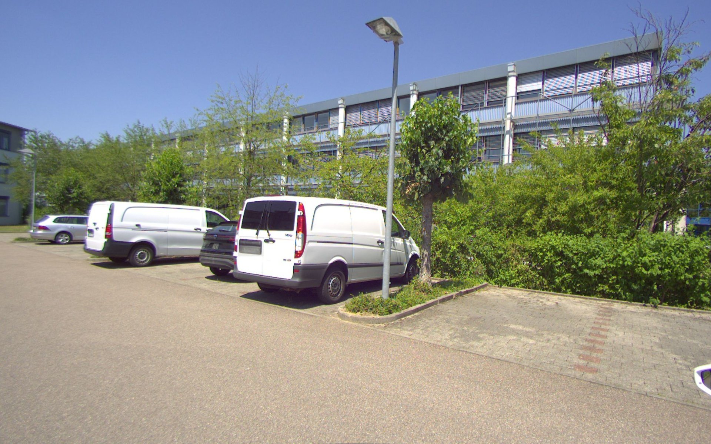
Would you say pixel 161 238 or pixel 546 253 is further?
pixel 161 238

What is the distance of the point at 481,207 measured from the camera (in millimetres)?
11162

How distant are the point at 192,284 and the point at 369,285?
3.84 metres

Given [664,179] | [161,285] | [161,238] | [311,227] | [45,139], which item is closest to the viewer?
[311,227]

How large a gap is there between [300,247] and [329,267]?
3.11ft

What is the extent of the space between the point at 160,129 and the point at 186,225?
22762 mm

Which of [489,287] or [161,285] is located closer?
[161,285]

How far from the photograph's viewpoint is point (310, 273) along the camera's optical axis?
6239 mm

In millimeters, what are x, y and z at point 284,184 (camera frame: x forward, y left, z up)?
(30638, 6184, 3242)

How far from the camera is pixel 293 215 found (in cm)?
606

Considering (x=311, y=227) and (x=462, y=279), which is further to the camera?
(x=462, y=279)

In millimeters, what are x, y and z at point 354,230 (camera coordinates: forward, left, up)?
(7198, 69, -111)

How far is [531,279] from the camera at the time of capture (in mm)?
8840

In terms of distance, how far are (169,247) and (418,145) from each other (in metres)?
8.69

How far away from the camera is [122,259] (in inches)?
462

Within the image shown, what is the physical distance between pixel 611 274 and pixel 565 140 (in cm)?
323

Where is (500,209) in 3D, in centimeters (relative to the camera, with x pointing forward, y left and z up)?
(1015, -396, 41)

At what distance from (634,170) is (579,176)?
108 cm

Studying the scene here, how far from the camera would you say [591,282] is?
27.3 ft

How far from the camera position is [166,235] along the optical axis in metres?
11.5

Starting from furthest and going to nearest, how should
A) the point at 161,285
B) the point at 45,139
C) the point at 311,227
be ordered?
the point at 45,139 > the point at 161,285 > the point at 311,227

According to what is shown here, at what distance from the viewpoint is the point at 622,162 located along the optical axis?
374 inches

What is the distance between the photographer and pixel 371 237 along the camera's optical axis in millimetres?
7696
